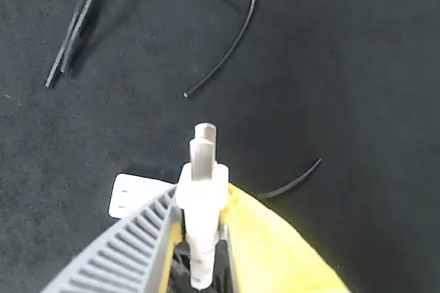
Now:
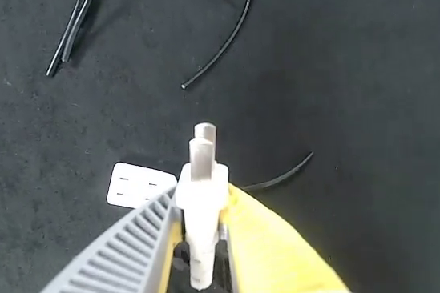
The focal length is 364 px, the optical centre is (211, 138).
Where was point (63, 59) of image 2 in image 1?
[63, 70]
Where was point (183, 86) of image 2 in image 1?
[185, 95]
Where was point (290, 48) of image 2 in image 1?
[296, 53]
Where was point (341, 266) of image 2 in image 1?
[350, 277]
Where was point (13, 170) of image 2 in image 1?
[14, 184]
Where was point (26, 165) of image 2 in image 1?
[26, 178]
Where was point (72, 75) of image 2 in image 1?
[72, 86]
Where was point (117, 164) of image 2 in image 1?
[119, 175]
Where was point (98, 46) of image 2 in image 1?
[99, 55]
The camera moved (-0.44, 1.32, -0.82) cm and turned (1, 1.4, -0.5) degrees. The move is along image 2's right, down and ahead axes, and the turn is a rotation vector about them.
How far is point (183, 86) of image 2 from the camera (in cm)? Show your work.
Match in image 1: (185, 95)
Lens distortion: small
With the camera's turn undone = (185, 95) rotated by (-1, -1.4, 0.5) degrees = (176, 101)
Disparity in y = 101 - 86 = 15 px
Pixels from centre = 101 - 138 = -37 px
Depth = (focal length * move down - pixels from centre * move ahead) / disparity = (364 * 1.32 - (-37) * (-0.82)) / 15 = (480.48 - 30.34) / 15 = 450.14 / 15 = 30.0 cm
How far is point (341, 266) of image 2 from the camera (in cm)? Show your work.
Match in image 1: (350, 277)
Lens distortion: small
With the camera's turn undone = (350, 277) rotated by (-1, -1.4, 0.5) degrees = (340, 284)
Disparity in y = 284 - 266 = 18 px
Pixels from centre = 284 - 138 = 146 px
Depth = (focal length * move down - pixels from centre * move ahead) / disparity = (364 * 1.32 - 146 * (-0.82)) / 18 = (480.48 - (-119.72)) / 18 = 600.2 / 18 = 33.3 cm
